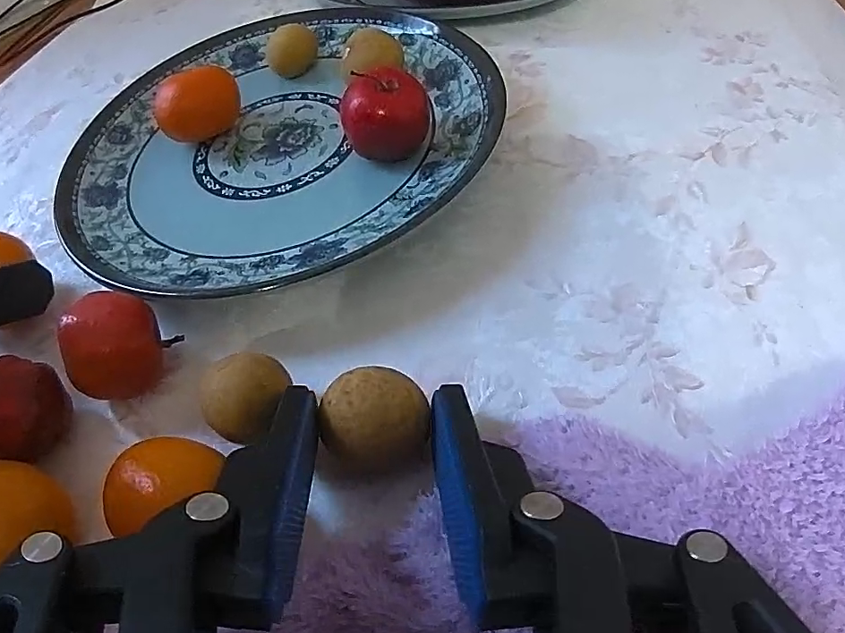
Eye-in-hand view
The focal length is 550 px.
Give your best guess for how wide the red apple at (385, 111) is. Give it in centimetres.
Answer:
About 3.0 centimetres.
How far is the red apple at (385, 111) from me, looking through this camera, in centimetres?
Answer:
The red apple at (385, 111) sits about 17.0 centimetres away.
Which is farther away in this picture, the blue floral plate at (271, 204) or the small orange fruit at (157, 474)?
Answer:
The blue floral plate, I'd say.
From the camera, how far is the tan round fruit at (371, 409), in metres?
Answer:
0.110 metres, roughly.
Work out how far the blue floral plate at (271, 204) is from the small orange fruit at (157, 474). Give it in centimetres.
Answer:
About 10.3 centimetres.
